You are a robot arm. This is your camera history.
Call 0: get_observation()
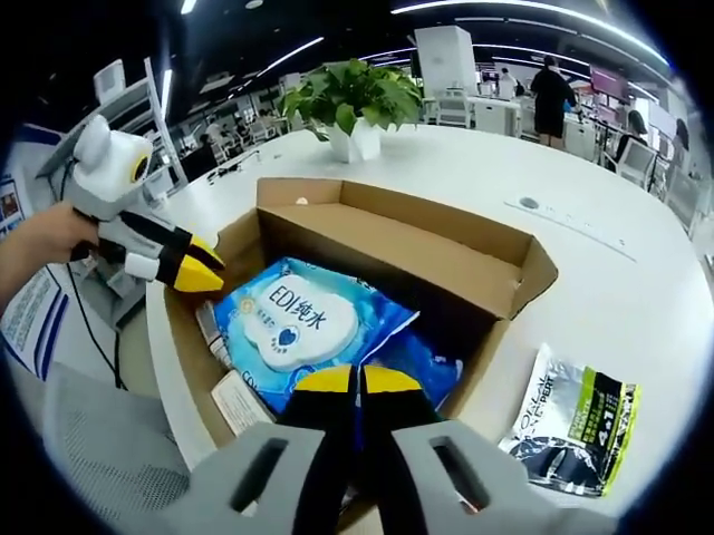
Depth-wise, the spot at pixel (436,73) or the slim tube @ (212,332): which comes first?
Of the spot at pixel (436,73) and the slim tube @ (212,332), the camera is closer to the slim tube @ (212,332).
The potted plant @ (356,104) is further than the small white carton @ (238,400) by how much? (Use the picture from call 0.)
Subtracting the depth of the small white carton @ (238,400) from that of the potted plant @ (356,104) gives 342 mm.
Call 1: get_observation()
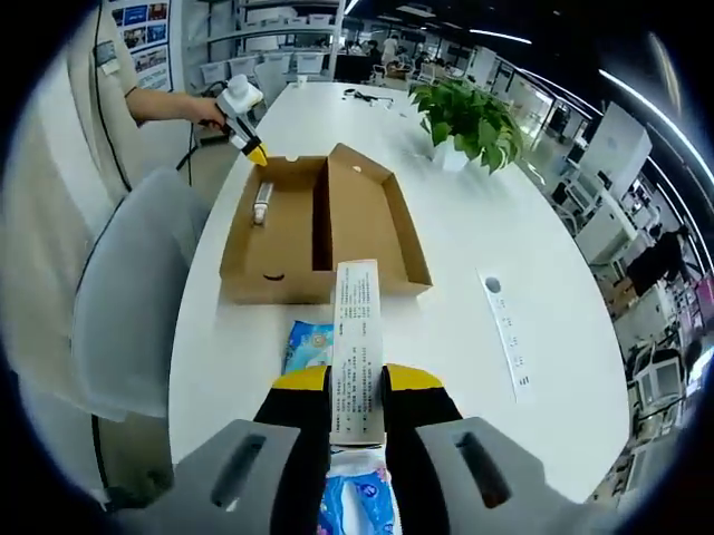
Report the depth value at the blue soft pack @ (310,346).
Seen from the camera, the blue soft pack @ (310,346) lies at a depth of 283 mm.
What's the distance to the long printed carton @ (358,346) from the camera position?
The long printed carton @ (358,346) appears at a camera distance of 120 mm.
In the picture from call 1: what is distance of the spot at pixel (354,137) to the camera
In camera coordinates, the spot at pixel (354,137) has a depth of 726 mm.
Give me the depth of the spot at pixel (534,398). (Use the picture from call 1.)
Relative to the camera, the spot at pixel (534,398) sits at a depth of 292 mm.
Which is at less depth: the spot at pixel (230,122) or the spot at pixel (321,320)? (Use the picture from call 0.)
Between the spot at pixel (230,122) and the spot at pixel (321,320), the one that comes first in depth is the spot at pixel (321,320).
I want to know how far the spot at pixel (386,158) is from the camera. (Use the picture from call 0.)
The distance between the camera and the spot at pixel (386,158) comes out to 597 mm.
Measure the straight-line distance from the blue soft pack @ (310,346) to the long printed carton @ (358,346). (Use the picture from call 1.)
distance from the blue soft pack @ (310,346) to the long printed carton @ (358,346) is roughly 184 mm
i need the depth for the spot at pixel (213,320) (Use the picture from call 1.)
The spot at pixel (213,320) is at a depth of 313 mm.
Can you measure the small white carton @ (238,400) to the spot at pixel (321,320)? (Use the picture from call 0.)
Measured in 3D, the distance from the small white carton @ (238,400) to the spot at pixel (321,320) is 82 mm.
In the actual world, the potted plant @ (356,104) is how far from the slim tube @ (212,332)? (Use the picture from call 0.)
The straight-line distance between the potted plant @ (356,104) and the slim tube @ (212,332) is 538 mm.
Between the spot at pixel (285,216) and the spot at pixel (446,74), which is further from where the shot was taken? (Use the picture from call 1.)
Between the spot at pixel (446,74) and the spot at pixel (285,216), the more distant from the lens is the spot at pixel (446,74).
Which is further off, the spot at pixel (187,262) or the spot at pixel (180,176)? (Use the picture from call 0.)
Of the spot at pixel (187,262) and the spot at pixel (180,176), the more distant from the viewpoint is the spot at pixel (180,176).
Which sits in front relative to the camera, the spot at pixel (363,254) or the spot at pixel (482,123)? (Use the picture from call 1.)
Between the spot at pixel (482,123) and the spot at pixel (363,254), the nearer to the camera turns out to be the spot at pixel (363,254).
